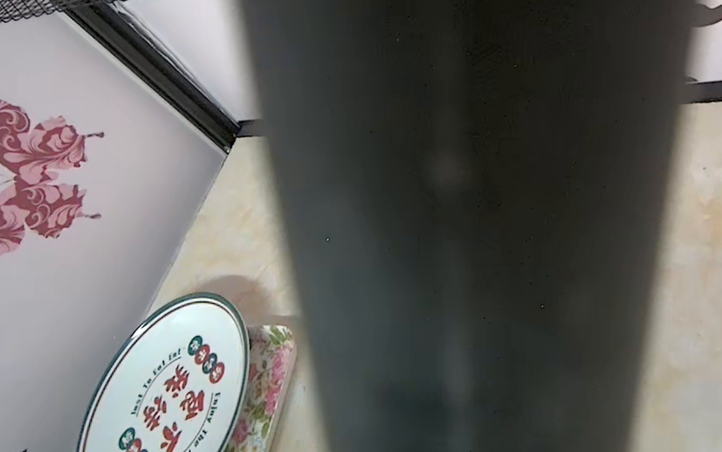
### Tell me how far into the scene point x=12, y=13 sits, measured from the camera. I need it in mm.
497 mm

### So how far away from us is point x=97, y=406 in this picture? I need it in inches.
27.5 in

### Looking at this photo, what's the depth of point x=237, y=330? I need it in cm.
65.3 cm

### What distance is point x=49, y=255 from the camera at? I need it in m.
0.753 m

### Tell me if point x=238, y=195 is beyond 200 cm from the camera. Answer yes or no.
no

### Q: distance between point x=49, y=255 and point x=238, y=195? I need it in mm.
203 mm

